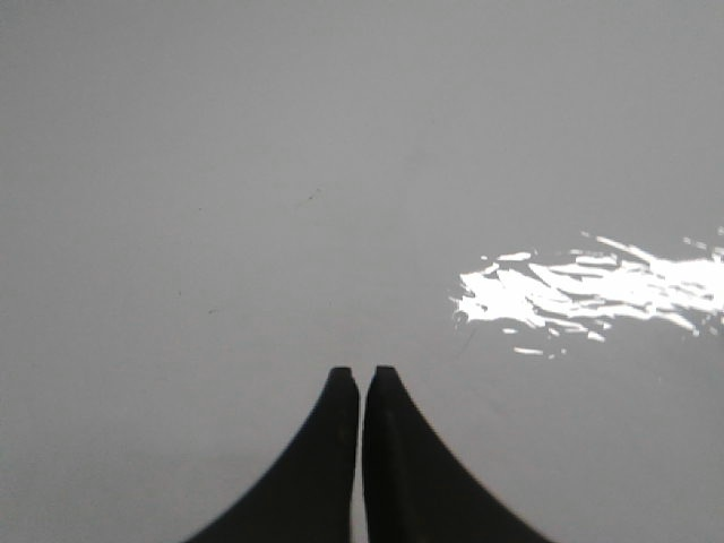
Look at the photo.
Give the depth of the surface at (593, 109) relative to the camera. Roughly is fine.
29 centimeters.
Camera distance of the surface at (640, 476)? Roughly is fine.
20 centimeters.
How far is it from the surface at (640, 476) over to the surface at (593, 109)? Roughly is fine.
18 centimeters.
Give an estimate of the distance between the surface at (201, 453) and the surface at (682, 146). Roughly is fine.
26 centimeters.
At what distance from the camera does the surface at (33, 139) appear? Roughly is fine.
30 centimeters.
depth of the surface at (201, 453)
Roughly is fine.
22 centimeters.
Roughly how far is the surface at (33, 139) from the surface at (96, 79) in the actual scene? Roughly is fine.
5 centimeters.
The surface at (682, 146): more than 10 centimeters from the lens or not? (yes/no)
Yes.
